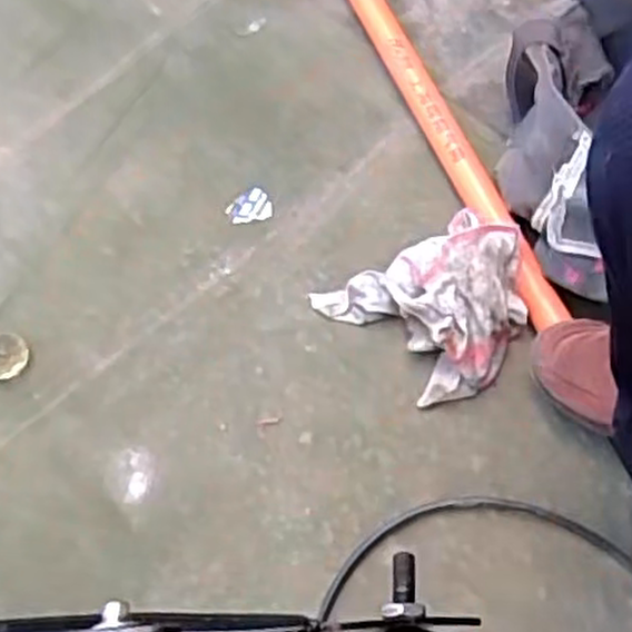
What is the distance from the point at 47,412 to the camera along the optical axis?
794mm

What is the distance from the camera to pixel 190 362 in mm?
809

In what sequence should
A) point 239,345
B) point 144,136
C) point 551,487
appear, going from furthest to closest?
point 144,136 → point 239,345 → point 551,487

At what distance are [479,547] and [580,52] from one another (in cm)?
45.7

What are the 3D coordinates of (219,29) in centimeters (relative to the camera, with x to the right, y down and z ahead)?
(-11.1, -33.3, 96.8)

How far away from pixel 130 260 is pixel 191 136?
14.6cm

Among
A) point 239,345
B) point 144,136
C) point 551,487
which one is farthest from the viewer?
point 144,136

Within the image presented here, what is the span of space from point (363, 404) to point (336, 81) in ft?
1.257

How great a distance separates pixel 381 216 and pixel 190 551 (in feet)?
1.163

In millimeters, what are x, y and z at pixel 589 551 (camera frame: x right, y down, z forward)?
(229, 196, 708)

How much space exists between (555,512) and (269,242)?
370mm

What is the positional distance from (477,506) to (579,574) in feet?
0.324

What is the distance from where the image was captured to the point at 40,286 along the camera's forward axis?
0.845m

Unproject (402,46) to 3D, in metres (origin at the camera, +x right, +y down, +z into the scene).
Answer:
(0.096, -0.304, 0.920)

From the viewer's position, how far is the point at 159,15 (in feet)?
3.209

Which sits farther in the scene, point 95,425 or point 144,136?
point 144,136

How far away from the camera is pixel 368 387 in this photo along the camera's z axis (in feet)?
2.568

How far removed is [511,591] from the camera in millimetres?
703

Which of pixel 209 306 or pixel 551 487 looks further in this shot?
pixel 209 306

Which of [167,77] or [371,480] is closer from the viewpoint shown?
[371,480]

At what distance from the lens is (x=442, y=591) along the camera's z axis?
700 mm

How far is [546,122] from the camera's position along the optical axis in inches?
27.42

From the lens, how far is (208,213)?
0.860 meters
